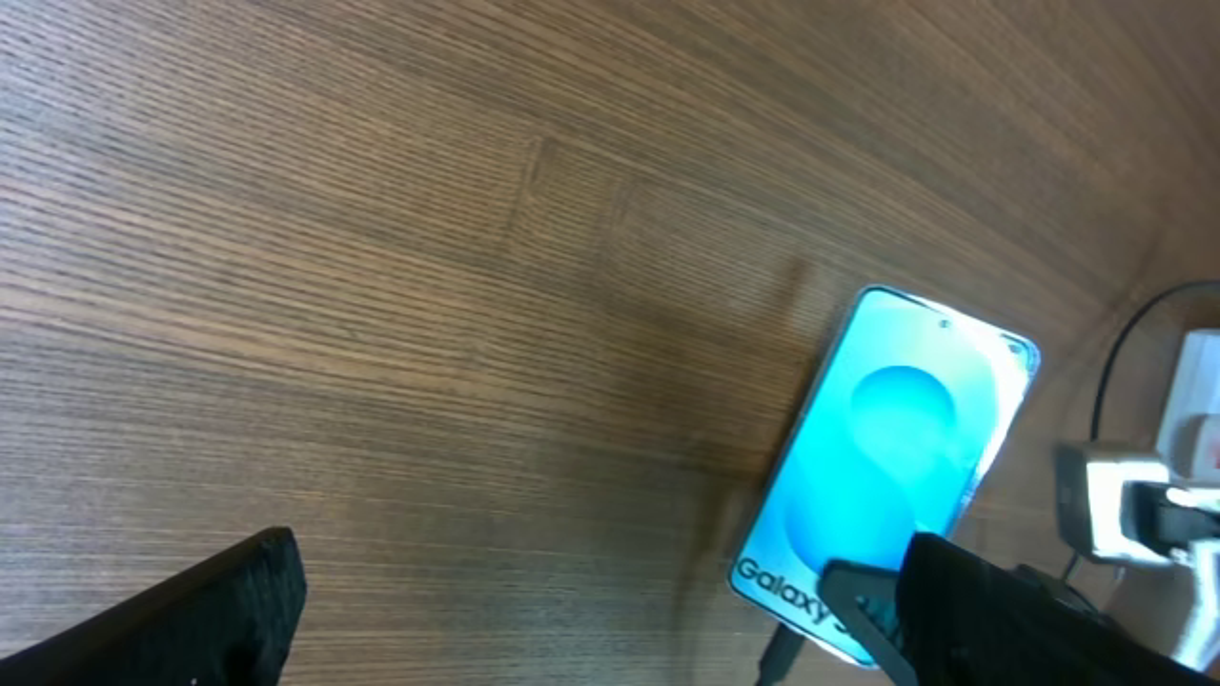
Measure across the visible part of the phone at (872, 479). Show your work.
Real size: about 14.2 cm
Edges: (795, 629), (959, 312)
Size in the image = sqrt((959 - 795)^2 + (629 - 312)^2) = 357 px
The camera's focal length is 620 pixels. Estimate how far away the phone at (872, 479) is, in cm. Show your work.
Depth = focal length * real size / size in the image = 620 * 14.2 / 357 = 24.7 cm
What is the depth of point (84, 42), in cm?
15.6
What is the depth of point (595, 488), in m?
0.247
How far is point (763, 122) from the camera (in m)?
0.250
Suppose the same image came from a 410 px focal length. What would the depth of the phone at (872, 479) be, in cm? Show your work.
Depth = focal length * real size / size in the image = 410 * 14.2 / 357 = 16.3 cm
